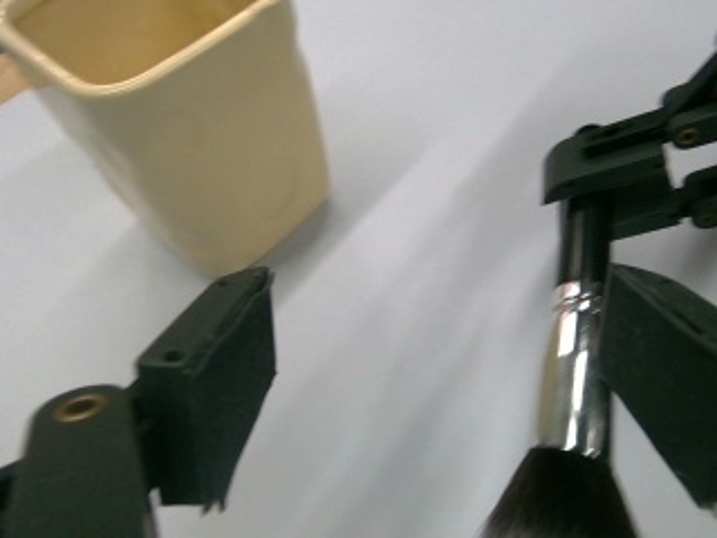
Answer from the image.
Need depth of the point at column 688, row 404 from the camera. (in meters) about 0.071 m
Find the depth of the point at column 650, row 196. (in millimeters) about 161 mm
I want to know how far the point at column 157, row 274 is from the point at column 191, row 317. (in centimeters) about 17.4 cm
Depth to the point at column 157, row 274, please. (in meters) about 0.241 m
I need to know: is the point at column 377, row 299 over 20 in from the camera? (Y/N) N
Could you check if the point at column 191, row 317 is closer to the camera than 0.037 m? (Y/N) N
